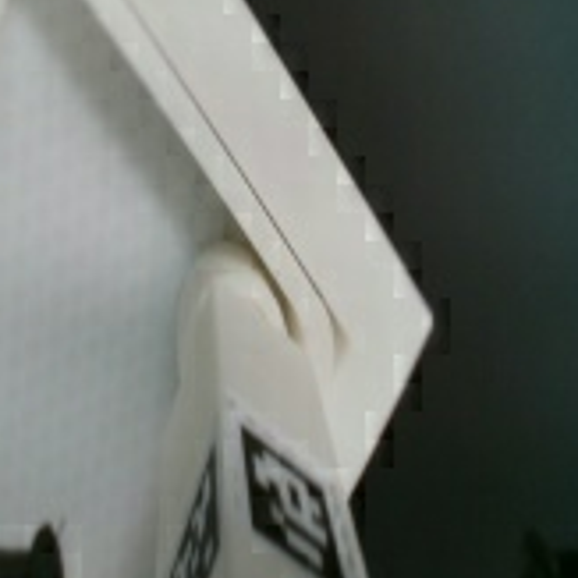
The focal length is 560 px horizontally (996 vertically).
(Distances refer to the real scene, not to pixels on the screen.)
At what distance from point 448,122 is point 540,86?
0.04 m

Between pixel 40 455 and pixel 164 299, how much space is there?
51mm

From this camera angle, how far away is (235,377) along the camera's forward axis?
0.413ft

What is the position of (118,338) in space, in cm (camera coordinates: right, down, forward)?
(-5.7, 0.9, 18.4)

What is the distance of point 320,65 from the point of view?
18.9 cm

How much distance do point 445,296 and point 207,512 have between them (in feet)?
0.44

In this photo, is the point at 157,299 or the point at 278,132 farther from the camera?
the point at 157,299

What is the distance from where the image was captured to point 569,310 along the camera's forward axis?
0.23 meters

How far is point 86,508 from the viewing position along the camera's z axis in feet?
0.62

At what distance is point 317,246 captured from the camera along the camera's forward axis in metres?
0.17

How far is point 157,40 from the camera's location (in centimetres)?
14.9

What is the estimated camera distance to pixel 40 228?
0.568 ft

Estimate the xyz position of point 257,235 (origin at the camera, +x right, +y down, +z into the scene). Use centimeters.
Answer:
(-0.9, -0.9, 16.4)

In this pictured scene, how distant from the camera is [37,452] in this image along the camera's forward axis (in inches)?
7.19

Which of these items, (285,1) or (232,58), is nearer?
(232,58)

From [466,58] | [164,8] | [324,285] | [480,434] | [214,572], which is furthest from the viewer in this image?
[480,434]

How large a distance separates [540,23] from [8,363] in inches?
7.67

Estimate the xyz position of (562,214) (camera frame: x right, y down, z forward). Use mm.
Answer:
(104, -16, 220)

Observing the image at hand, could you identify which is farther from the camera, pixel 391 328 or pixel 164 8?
pixel 391 328

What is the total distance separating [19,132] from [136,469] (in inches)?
2.87

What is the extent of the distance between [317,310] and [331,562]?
81 millimetres

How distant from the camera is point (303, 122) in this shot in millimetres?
161

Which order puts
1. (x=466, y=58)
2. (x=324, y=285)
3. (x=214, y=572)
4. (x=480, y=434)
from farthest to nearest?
(x=480, y=434), (x=466, y=58), (x=324, y=285), (x=214, y=572)
